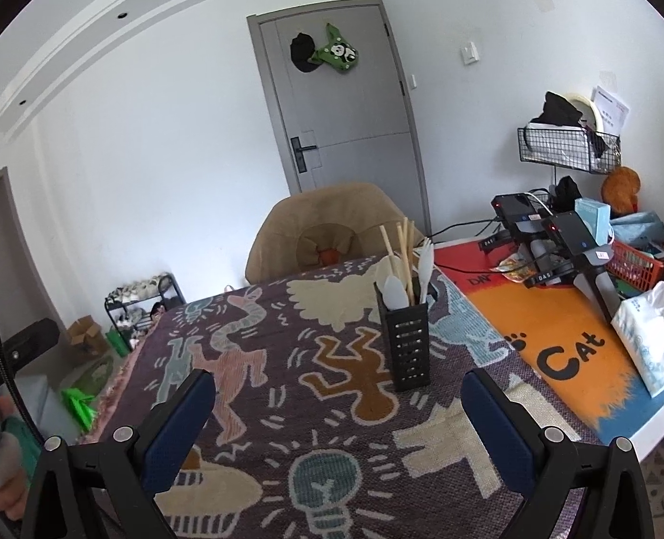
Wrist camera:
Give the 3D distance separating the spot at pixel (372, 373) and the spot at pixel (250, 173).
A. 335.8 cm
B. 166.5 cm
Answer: B. 166.5 cm
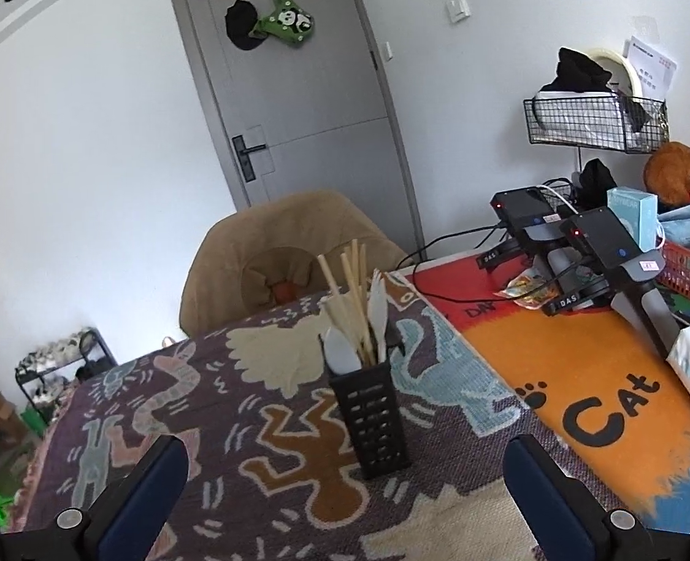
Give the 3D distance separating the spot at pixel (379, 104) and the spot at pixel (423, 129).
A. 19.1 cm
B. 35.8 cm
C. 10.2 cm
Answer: B. 35.8 cm
